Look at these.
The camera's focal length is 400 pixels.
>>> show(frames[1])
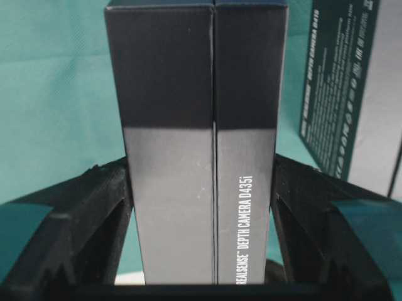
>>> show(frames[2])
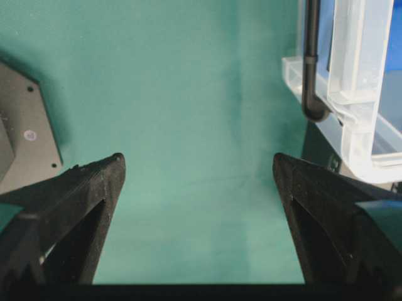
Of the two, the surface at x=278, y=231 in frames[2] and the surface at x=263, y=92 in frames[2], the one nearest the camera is the surface at x=263, y=92 in frames[2].
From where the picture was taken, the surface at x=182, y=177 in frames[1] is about 15 centimeters away.
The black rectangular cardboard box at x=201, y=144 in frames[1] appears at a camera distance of 14 centimeters.
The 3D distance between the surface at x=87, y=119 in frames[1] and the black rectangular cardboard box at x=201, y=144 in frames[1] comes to 20 centimeters.
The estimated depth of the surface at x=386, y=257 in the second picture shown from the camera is 9 centimeters.
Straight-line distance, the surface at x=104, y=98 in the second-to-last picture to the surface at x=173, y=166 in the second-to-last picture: 18 centimeters.
